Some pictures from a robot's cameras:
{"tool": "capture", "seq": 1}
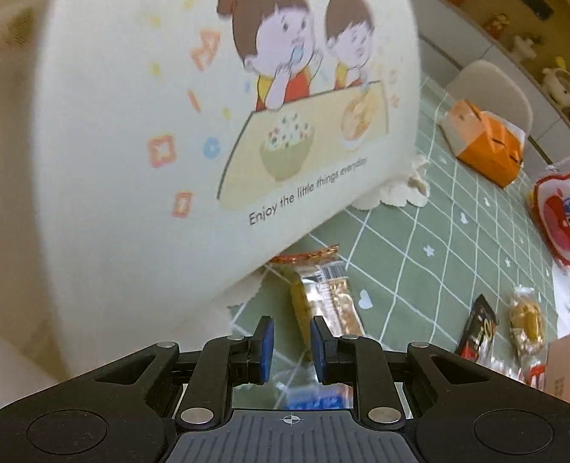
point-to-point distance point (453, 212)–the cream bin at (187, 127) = 0.344 meters.
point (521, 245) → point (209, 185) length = 0.499 meters.
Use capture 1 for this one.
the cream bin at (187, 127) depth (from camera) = 0.115 meters.
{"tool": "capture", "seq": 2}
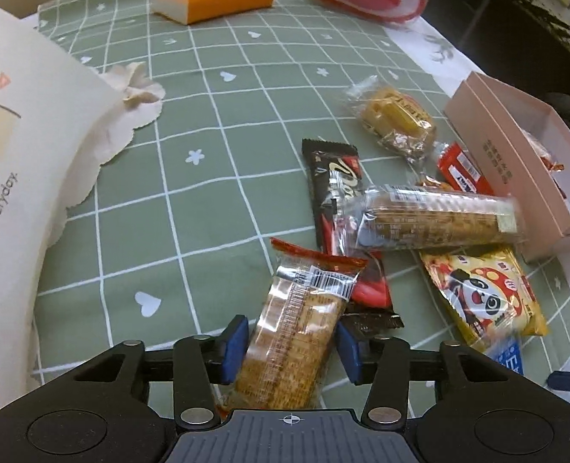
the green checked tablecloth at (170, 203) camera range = 0.196 meters.
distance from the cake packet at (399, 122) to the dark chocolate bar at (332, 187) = 0.091 meters.
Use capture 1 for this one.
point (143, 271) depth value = 0.125 meters.
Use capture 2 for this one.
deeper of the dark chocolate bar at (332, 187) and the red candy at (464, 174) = The red candy.
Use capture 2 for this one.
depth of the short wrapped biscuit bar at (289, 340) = 0.134 meters.
